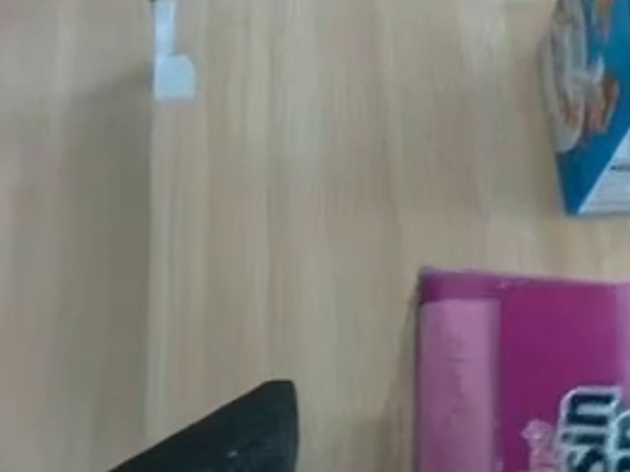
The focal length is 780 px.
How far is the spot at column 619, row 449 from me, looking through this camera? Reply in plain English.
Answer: The camera is 10.8 cm from the spot at column 619, row 449.
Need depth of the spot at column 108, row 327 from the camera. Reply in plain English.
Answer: About 29.9 cm.
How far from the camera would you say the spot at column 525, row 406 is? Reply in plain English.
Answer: Depth: 11.3 cm.
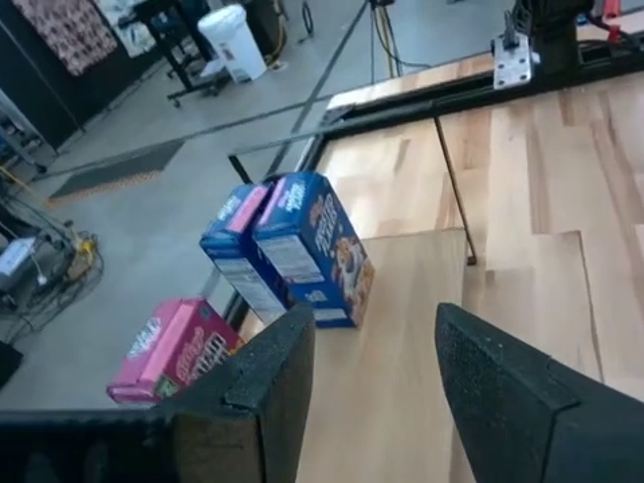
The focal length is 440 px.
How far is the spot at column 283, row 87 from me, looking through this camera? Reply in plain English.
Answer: The camera is 378.3 cm from the spot at column 283, row 87.
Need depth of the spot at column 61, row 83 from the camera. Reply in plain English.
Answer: About 508.9 cm.
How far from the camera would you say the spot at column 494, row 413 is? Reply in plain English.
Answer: Depth: 7.3 cm.
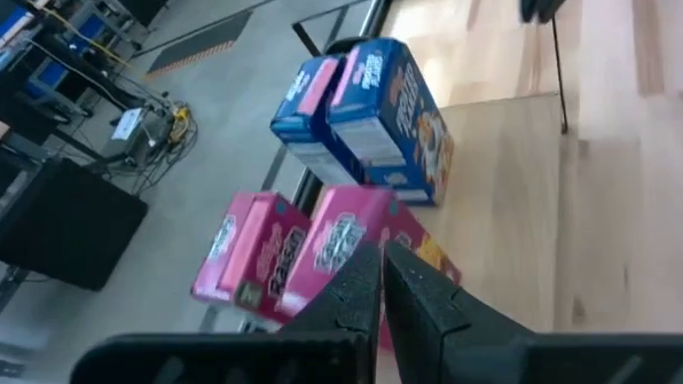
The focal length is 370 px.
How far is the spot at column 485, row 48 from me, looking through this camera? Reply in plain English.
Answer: The camera is 44.7 cm from the spot at column 485, row 48.
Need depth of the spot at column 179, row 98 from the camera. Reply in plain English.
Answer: About 326.9 cm.
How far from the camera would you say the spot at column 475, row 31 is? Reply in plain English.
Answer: Depth: 47.3 cm.
